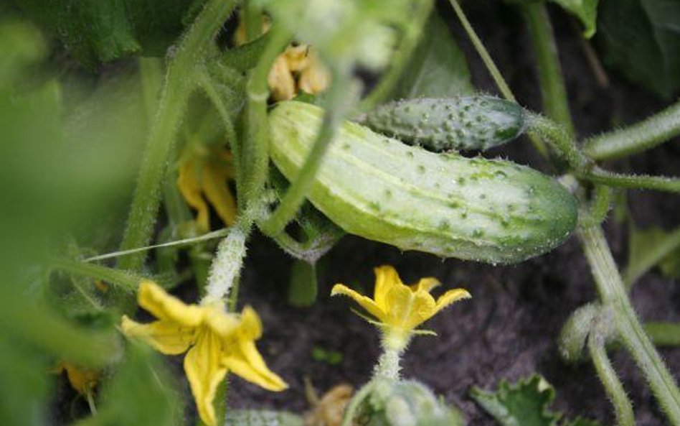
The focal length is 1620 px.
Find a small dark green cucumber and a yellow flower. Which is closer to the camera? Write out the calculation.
Small dark green cucumber: at (450, 121), depth ~ 60.9 cm
Yellow flower: at (204, 343), depth ~ 53.0 cm
Depths: 53.0 < 60.9
Answer: yellow flower
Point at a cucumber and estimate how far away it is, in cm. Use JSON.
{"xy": [425, 192], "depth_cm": 58.9}
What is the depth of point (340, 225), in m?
0.592
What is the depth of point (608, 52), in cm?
71.9
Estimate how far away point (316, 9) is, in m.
0.473
